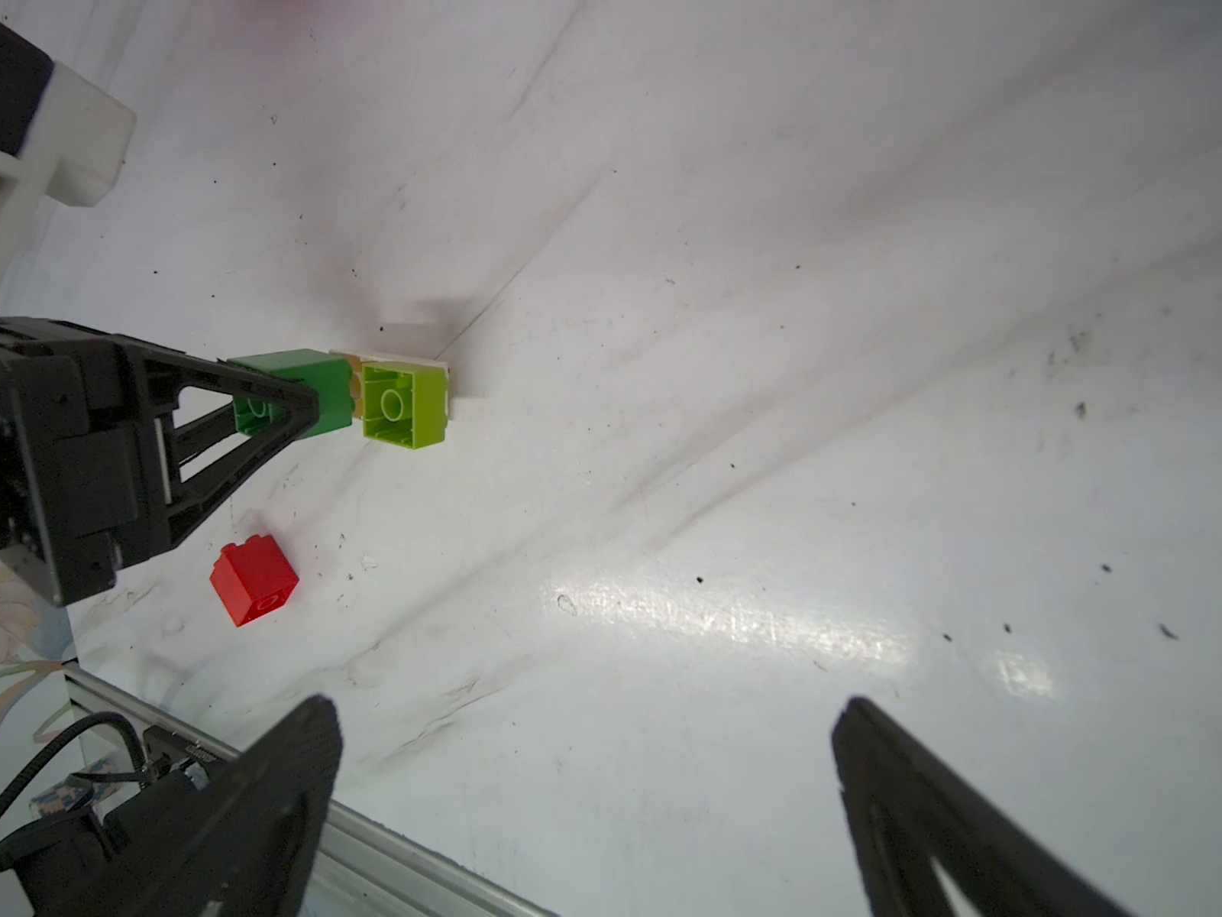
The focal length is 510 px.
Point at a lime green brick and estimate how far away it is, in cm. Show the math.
Location: (404, 390)
Edges: (363, 404), (446, 406)
Span in pixels = sqrt((446 - 363)^2 + (406 - 404)^2) = 83 px
True span ≈ 3.7 cm
Depth = focal length * true span / span in pixels = 510 * 3.7 / 83 = 22.7 cm
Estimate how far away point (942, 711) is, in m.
0.180
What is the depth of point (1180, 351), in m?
0.139
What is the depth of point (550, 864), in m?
0.283
